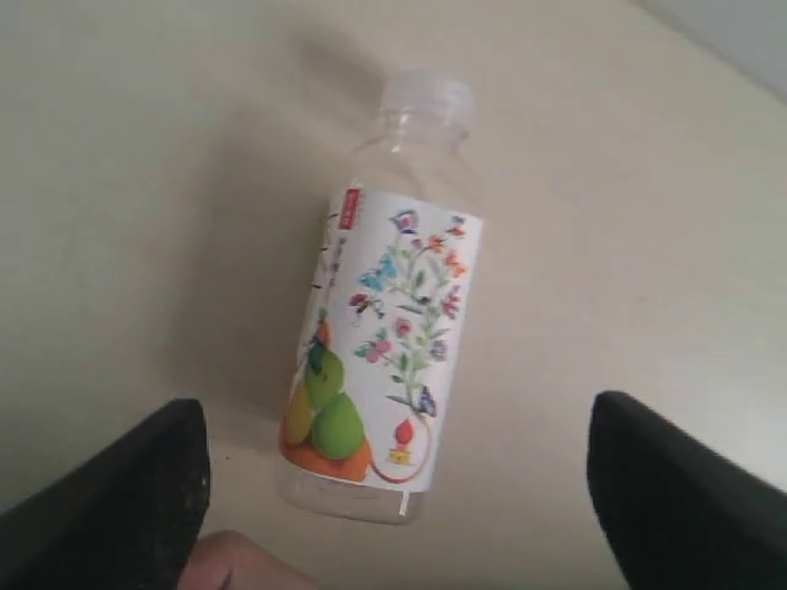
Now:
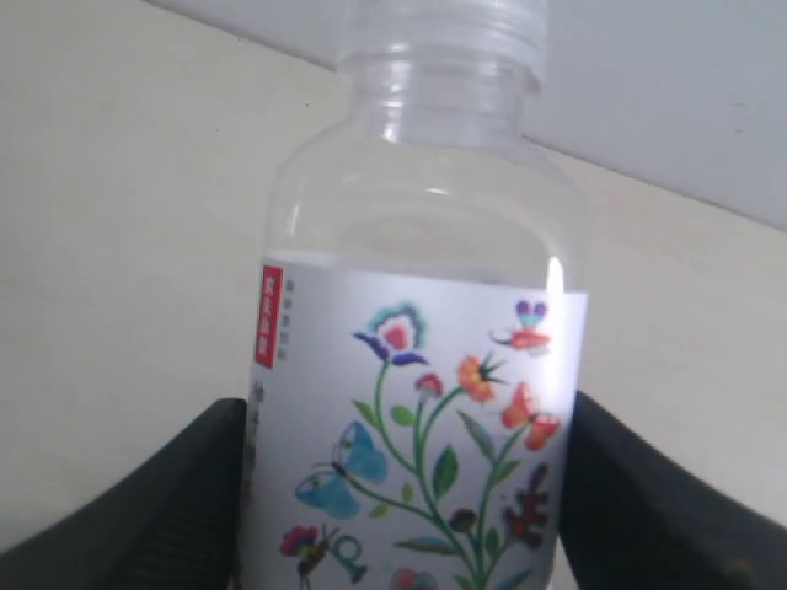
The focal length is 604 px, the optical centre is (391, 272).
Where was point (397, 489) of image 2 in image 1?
moved
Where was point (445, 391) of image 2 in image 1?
moved
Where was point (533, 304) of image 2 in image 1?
moved
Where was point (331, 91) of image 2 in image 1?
out of view
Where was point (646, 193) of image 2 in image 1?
[744, 86]
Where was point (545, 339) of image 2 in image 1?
moved
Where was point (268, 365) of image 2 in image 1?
moved
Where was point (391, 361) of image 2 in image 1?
moved
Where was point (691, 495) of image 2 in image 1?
on the gripper
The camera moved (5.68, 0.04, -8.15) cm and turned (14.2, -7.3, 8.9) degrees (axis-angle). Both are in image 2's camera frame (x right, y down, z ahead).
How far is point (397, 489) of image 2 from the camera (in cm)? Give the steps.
In image 1: it moved, so can't triangulate
Depth: about 8.9 cm
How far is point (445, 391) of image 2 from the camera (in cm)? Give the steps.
In image 1: it moved, so can't triangulate
Depth: about 8.8 cm
